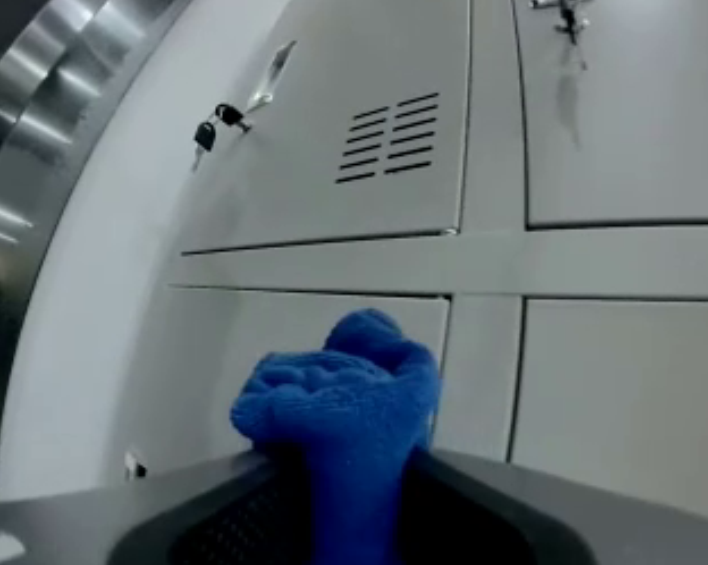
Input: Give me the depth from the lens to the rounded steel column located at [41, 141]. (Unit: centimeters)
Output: The rounded steel column located at [41, 141] appears at a camera distance of 22.8 cm.
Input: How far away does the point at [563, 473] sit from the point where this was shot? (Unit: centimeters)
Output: Along the camera's viewing axis, the point at [563, 473] is 10.1 cm out.
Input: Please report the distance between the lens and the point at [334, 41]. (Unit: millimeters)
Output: In camera coordinates, the point at [334, 41] has a depth of 295 mm.
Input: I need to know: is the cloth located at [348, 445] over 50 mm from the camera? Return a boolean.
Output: true
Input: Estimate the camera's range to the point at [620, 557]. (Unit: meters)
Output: The camera is separated from the point at [620, 557] by 0.042 m.
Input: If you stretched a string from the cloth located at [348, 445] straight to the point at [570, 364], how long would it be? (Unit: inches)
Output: A string stretched from the cloth located at [348, 445] to the point at [570, 364] would measure 3.4 in.
